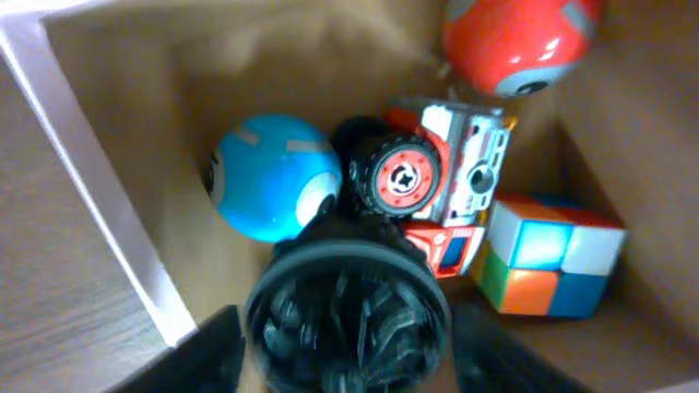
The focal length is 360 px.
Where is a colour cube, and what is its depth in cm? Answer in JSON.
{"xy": [540, 272], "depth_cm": 16.1}
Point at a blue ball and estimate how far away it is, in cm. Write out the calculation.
Pixel: (275, 174)
Opposite edges: (225, 219), (318, 131)
Size in pixels = sqrt((318 - 225)**2 + (219 - 131)**2) = 128 px
Physical size ~ 5.3 cm
Distance = focal length * physical size / size in pixels = 360 * 5.3 / 128 = 14.9 cm
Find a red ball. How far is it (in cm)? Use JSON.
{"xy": [516, 39], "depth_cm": 12.8}
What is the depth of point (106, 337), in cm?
22.9
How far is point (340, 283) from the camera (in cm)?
8.8
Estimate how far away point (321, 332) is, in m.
0.09
